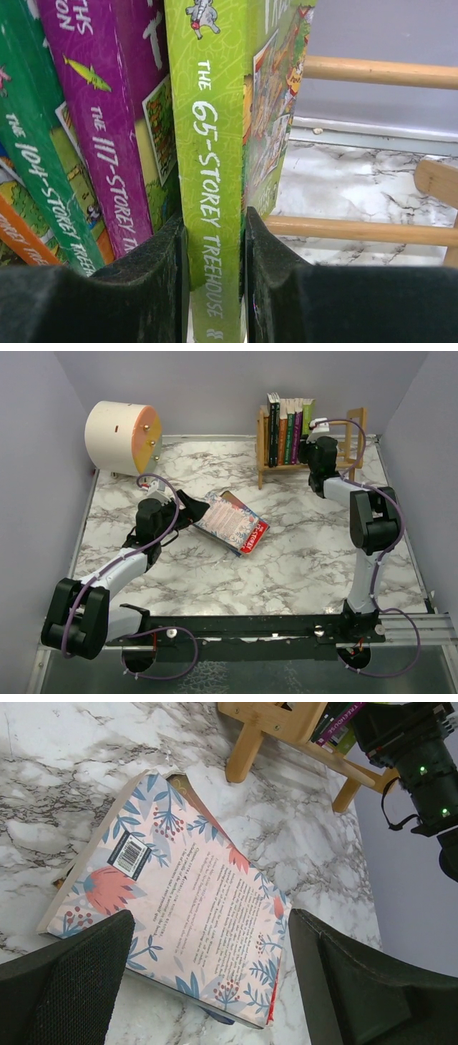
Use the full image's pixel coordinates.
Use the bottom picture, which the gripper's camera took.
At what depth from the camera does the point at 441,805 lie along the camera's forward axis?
0.37 m

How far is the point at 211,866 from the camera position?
25.4cm

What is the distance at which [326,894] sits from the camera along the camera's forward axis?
56.3 cm

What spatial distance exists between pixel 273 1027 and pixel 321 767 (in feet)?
1.70

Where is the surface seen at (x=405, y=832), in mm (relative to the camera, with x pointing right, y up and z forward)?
(422, 98, 744)

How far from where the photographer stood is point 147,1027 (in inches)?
10.24

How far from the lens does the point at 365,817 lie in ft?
2.62

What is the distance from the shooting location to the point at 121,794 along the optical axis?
223mm

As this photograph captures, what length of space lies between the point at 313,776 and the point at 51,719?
492 millimetres

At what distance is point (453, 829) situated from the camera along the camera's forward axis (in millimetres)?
366

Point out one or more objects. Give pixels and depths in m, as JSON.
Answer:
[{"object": "floral book", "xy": [183, 896], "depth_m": 0.230}]

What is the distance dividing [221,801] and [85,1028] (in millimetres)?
331

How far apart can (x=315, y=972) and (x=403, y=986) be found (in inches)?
2.11

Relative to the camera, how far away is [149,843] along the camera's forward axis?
8.50 inches

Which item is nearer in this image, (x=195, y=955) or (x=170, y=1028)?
(x=195, y=955)

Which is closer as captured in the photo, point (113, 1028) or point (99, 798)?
point (113, 1028)

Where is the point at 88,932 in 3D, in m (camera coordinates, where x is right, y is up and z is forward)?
(-0.049, -0.021, 0.107)
